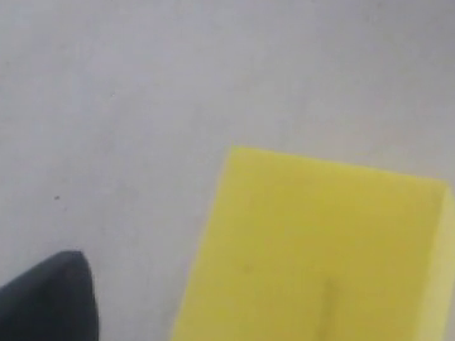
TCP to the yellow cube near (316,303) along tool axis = 0.7 in
